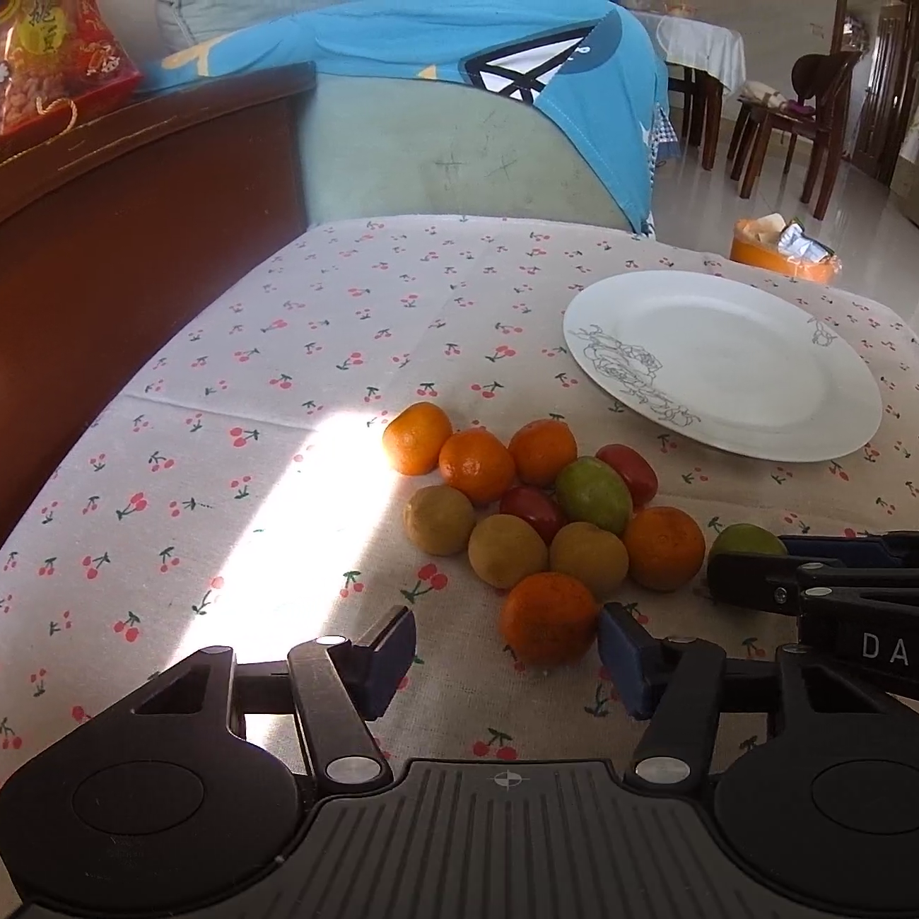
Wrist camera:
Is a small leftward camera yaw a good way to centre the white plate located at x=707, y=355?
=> no
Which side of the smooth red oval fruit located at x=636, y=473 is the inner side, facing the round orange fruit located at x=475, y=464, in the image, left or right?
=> left
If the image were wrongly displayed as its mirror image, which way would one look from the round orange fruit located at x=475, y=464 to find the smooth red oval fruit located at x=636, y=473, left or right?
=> left
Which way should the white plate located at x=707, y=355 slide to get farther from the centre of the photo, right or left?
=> right
